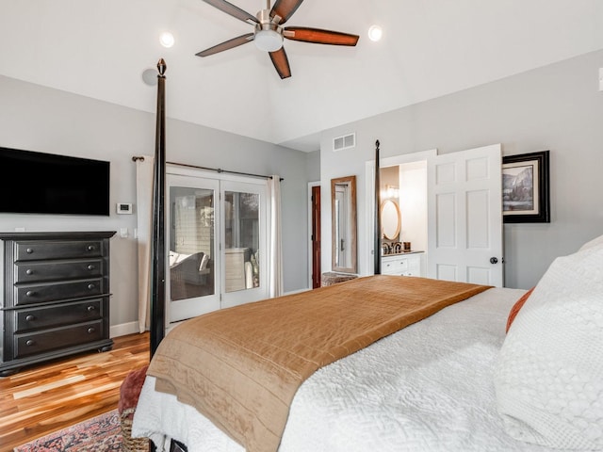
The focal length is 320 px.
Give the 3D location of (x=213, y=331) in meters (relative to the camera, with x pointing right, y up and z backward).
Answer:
(-0.33, -0.40, -1.23)

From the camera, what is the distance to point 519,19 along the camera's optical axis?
2768 mm

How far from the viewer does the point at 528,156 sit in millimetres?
3031

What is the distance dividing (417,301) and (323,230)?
333cm

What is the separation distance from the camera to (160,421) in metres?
1.39

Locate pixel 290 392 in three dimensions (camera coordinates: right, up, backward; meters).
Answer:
(-0.03, -0.42, -0.83)

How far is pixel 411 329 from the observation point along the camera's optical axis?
124 centimetres

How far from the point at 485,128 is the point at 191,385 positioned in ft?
11.6

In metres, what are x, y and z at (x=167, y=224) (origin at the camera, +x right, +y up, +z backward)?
(-1.76, 0.02, -4.25)

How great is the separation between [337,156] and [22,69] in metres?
3.62

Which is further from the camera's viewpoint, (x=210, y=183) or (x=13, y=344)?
(x=210, y=183)

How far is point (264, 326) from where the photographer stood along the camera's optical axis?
124 cm

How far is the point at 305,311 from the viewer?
146 centimetres

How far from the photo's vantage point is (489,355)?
37.6 inches

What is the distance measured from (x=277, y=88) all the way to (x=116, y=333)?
12.3 ft

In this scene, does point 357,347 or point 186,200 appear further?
point 186,200

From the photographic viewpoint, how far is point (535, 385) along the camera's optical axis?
0.64 meters

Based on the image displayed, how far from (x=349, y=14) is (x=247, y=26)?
1151mm

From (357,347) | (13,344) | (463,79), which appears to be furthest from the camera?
(463,79)

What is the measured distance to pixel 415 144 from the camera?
12.7ft

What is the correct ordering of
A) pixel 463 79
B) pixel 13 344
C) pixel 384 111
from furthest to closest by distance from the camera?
pixel 384 111 > pixel 463 79 > pixel 13 344

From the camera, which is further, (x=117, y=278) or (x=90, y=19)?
(x=117, y=278)

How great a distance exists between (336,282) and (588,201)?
2623mm
